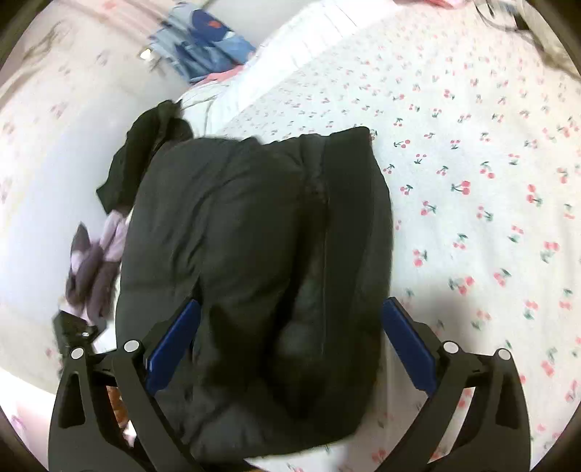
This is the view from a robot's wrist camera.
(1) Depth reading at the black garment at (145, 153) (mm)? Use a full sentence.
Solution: Along the camera's viewing axis, the black garment at (145, 153) is 674mm out.
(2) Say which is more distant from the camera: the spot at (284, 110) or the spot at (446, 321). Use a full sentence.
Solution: As for the spot at (284, 110) and the spot at (446, 321), the farther away is the spot at (284, 110).
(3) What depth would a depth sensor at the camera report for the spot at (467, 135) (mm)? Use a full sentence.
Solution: The depth of the spot at (467, 135) is 127mm.
